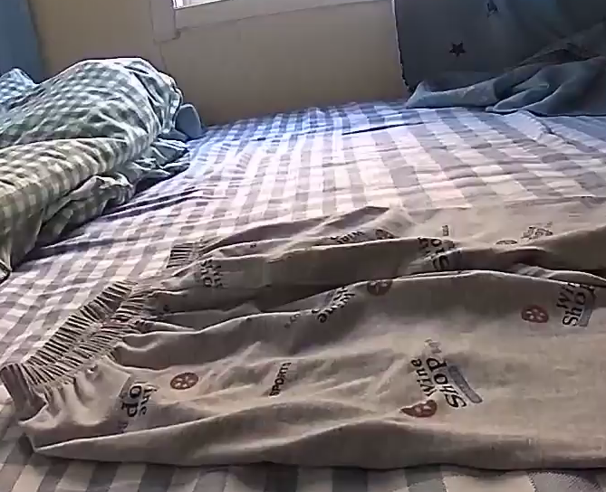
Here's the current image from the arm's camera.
Of point (245, 53) and point (434, 436), the camera is farther from point (245, 53).
As for point (431, 101) and point (86, 480), the farther away is point (431, 101).
The segment joining point (431, 101) and point (574, 402) has a length of 107.8 cm.
The camera is separated from point (574, 402) by 29.1 cm.
Point (485, 351) appears at a camera distance of 34.6 cm.
